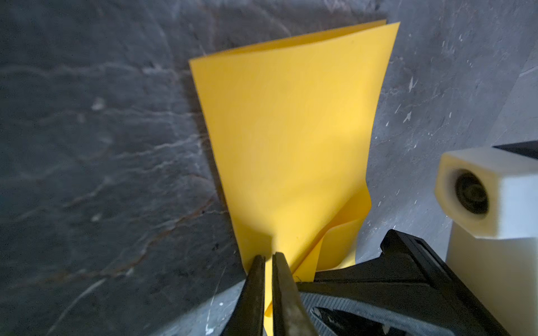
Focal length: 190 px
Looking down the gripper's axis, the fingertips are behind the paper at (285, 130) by 0.9 centimeters.
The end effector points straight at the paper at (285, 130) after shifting 0.8 centimeters right and 6.4 centimeters up.
